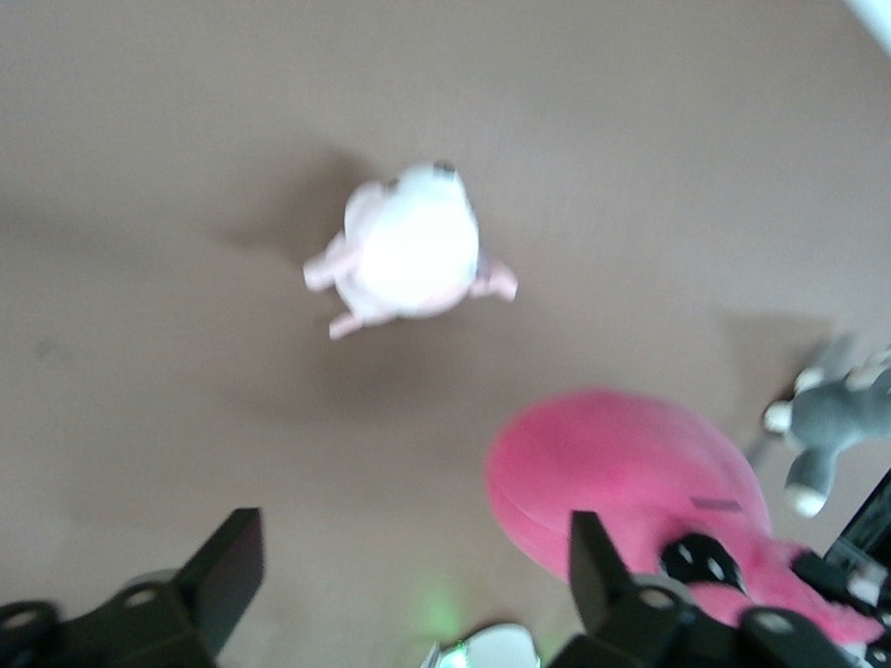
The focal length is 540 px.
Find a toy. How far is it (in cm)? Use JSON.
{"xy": [407, 258], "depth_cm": 37.5}
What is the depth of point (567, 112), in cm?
54.2
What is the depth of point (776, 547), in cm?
37.2
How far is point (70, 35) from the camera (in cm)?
39.1
